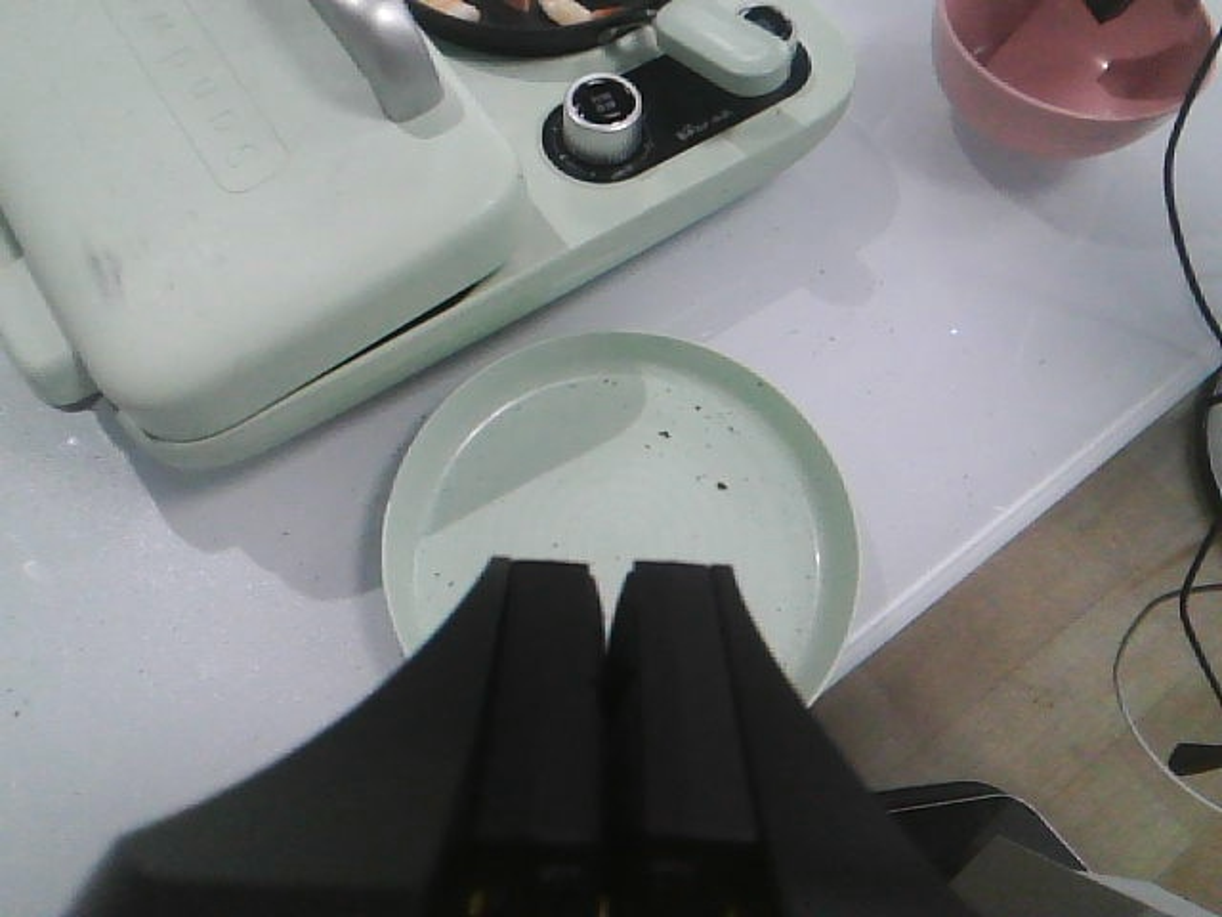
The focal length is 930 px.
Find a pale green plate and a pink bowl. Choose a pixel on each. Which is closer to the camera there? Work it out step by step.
Pale green plate: at (613, 449), depth: about 39.7 cm
Pink bowl: at (1054, 85), depth: about 49.0 cm
Compare the depths: 39.7 < 49.0
Answer: pale green plate
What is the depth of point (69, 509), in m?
0.38
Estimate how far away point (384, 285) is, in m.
0.33
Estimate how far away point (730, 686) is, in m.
0.09
